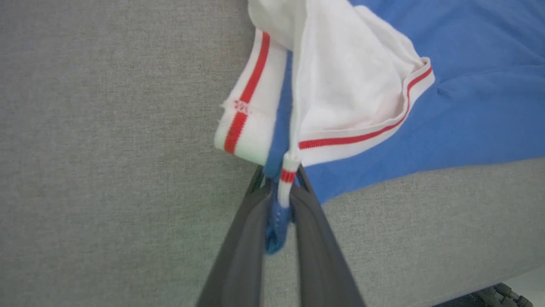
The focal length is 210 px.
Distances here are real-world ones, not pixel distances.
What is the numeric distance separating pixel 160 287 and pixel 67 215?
0.072 meters

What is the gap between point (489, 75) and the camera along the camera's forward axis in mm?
188

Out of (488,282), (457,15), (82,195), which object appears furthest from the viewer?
(457,15)

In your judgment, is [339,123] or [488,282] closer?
[339,123]

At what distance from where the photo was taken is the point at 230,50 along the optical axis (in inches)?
6.06

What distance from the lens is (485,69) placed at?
19.2cm

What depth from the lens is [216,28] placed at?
156 millimetres

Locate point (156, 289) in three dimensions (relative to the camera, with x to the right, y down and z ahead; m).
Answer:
(-0.071, 0.088, 0.125)

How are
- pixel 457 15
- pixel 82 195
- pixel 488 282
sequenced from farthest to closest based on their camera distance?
pixel 457 15
pixel 488 282
pixel 82 195

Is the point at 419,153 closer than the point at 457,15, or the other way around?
the point at 419,153

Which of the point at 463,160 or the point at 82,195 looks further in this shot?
the point at 463,160

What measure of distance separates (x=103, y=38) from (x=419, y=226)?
0.886 ft

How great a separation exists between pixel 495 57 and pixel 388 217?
203mm

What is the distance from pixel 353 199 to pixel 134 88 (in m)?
0.170

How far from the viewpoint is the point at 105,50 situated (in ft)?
0.468

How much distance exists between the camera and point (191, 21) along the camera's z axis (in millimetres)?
155

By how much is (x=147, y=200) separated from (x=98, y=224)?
1.27 inches

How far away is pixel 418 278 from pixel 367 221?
0.058 m

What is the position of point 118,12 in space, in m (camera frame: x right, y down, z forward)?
(-0.114, -0.100, 0.150)

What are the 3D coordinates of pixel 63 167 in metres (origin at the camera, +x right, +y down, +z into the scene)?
(-0.131, 0.013, 0.126)

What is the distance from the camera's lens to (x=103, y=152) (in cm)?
13.0

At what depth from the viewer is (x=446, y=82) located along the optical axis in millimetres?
177

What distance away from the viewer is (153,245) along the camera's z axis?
127 millimetres
